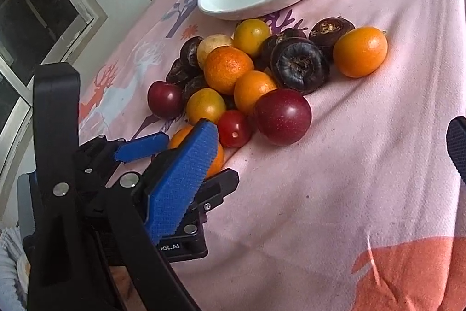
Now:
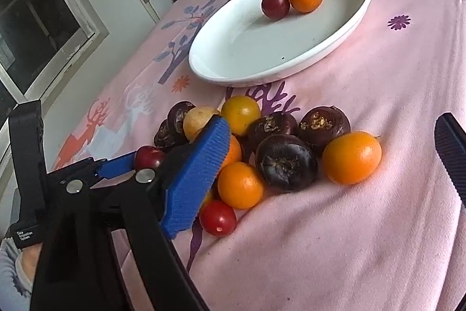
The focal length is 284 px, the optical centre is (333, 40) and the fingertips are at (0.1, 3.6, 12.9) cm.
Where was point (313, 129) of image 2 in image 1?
[322, 34]
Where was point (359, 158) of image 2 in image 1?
[367, 48]
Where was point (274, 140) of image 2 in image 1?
[288, 42]
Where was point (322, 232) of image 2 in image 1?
[337, 123]
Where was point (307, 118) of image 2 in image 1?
[316, 28]
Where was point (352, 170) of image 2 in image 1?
[362, 60]
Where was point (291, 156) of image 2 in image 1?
[305, 55]
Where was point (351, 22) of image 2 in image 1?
out of view
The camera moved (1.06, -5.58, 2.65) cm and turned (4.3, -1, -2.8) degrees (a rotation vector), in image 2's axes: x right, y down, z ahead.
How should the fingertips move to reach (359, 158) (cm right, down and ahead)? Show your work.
Same point in image 1: (367, 48)
Lens distortion: too large to triangulate
Depth ≈ 16.9 cm
Right of the camera ≈ 1.6 cm
Down from the camera ≈ 7.5 cm
From the fingertips = (right, down, depth) - fingertips = (1.6, 7.5, 16.9) - (0.1, 3.6, 12.9) = (1.5, 3.9, 4.0) cm
Between the fingers? no
